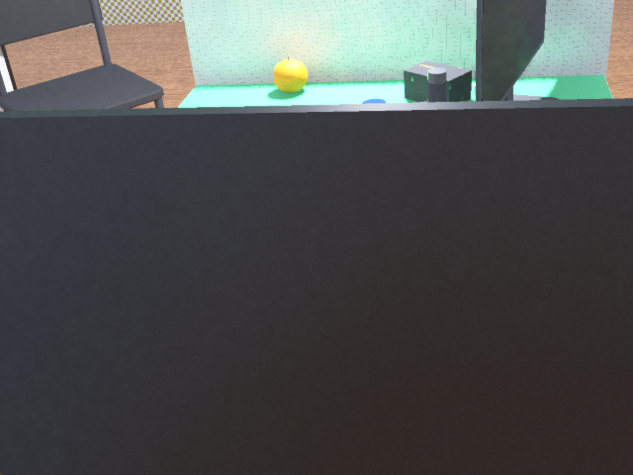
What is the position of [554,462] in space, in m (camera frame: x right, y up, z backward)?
(0.303, -0.286, -1.008)

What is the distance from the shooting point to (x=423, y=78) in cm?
175.0

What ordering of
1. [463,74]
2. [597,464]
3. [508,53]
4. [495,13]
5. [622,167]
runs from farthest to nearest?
[463,74]
[508,53]
[495,13]
[597,464]
[622,167]

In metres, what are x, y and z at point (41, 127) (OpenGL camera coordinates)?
(-0.305, 0.122, -0.876)

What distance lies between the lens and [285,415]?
104.3cm

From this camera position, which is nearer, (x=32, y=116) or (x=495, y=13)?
(x=32, y=116)

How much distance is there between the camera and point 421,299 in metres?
0.911

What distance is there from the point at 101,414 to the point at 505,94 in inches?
38.30

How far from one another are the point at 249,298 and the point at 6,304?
12.93 inches

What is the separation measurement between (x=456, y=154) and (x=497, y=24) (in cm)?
70.0

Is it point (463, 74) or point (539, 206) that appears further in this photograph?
point (463, 74)

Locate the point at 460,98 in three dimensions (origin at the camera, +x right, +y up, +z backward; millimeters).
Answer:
(318, 307, -1750)

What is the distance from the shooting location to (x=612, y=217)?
0.818 m

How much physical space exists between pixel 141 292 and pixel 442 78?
60.8 centimetres

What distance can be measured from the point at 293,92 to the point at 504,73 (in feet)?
1.857

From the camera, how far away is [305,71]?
1884mm

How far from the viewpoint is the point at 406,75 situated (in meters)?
1.785

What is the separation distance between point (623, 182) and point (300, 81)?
117.7 cm

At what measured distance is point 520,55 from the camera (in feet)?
5.351

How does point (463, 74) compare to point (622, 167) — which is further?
point (463, 74)

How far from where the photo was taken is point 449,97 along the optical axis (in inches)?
67.74

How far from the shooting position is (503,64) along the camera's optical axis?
4.946 ft

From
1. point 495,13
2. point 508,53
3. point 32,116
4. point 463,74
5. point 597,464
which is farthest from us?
point 463,74
